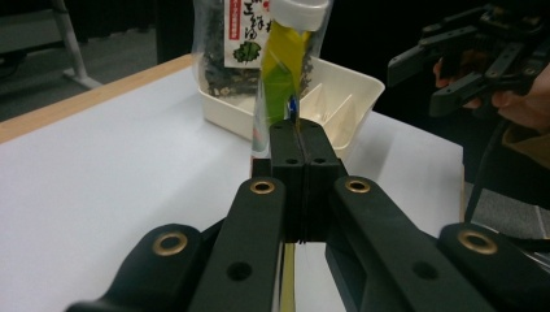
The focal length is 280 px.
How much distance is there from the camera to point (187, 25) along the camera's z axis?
50.95 inches

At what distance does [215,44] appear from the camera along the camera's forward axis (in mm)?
349

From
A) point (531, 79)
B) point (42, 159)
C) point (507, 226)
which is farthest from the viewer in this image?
point (507, 226)

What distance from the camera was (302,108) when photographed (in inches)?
15.97

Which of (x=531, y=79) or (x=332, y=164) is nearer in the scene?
(x=332, y=164)

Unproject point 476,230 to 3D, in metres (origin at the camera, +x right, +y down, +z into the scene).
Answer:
(0.044, 0.016, 0.061)

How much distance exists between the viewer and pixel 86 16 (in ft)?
6.347

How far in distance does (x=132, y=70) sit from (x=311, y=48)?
69.87 inches

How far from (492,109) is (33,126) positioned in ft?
1.820

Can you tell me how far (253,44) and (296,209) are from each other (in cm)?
31.3

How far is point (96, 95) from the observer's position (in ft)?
1.461

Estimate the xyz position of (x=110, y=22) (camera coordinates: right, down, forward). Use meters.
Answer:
(-1.225, -0.997, 2.097)

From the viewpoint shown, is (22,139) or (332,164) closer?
(332,164)

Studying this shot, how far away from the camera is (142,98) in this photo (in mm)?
437

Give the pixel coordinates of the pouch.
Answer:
(283, 78)

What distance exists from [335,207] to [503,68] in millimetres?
229

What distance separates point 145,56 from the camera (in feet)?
6.651

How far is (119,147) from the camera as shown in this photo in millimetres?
348
